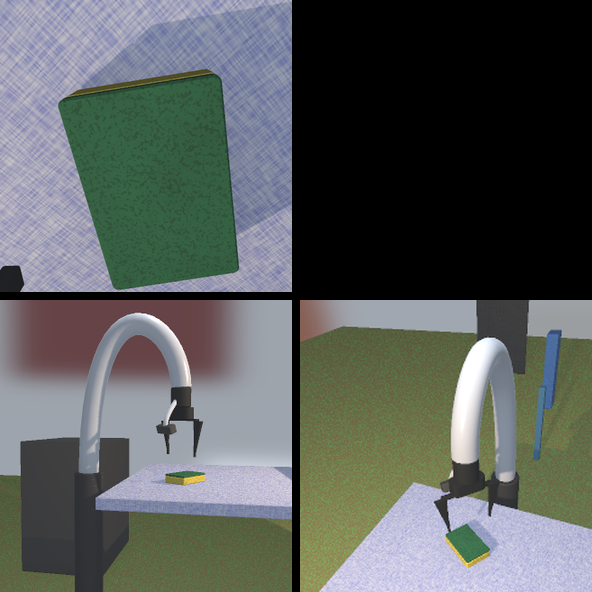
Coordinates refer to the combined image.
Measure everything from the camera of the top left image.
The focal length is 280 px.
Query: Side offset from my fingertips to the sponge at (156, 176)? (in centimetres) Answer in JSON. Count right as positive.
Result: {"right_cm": -1.6}
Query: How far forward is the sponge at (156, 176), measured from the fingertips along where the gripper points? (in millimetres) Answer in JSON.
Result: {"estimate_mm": 52}
